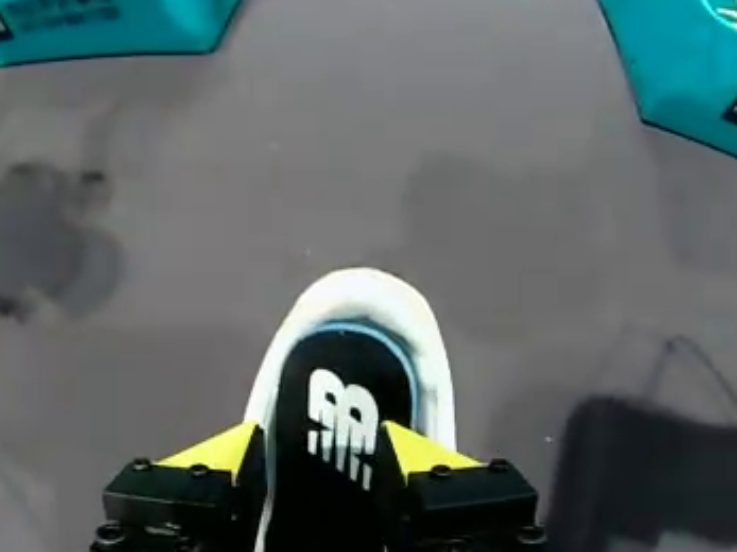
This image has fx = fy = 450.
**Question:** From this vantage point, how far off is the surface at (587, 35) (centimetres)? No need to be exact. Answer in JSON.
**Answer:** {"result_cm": 39}

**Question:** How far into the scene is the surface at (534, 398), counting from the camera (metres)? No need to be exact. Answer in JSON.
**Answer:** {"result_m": 0.27}

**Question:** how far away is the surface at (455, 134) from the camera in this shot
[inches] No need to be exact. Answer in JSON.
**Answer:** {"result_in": 13}

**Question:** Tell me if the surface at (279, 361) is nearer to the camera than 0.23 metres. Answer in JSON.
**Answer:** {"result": true}

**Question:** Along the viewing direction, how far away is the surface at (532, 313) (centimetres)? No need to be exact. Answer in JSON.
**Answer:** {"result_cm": 28}

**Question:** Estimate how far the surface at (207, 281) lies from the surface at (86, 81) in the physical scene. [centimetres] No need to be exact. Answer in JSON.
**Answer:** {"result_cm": 26}

